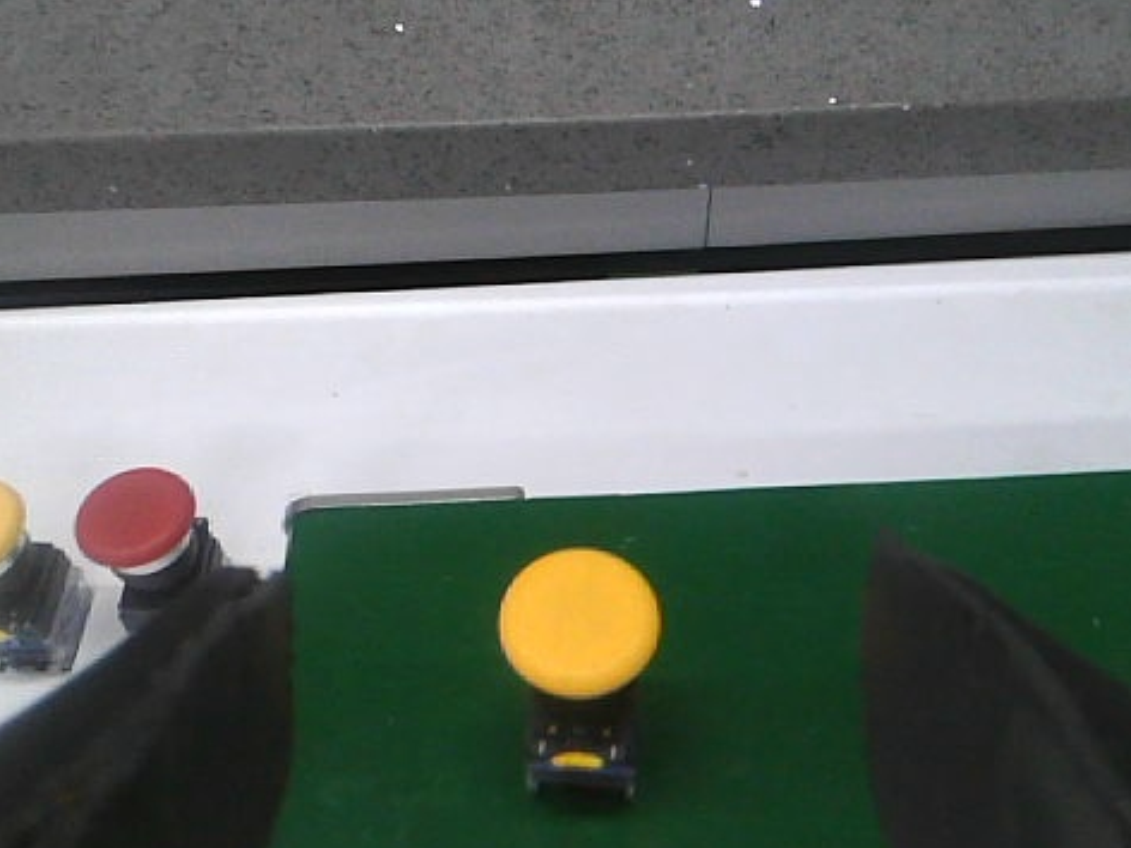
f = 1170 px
Prompt: Relative to the red button at (137, 513), is the yellow button at (581, 624) on the left or the right in the image?
Response: right

Prompt: Is the yellow button at (581, 624) too wide to fit between gripper fingers opened all the way to 2 cm? True or false?
Response: True

Prompt: Robot gripper fingers open to 6.5 cm: is the red button at (137, 513) too wide to fit between them? True or false?
Response: False

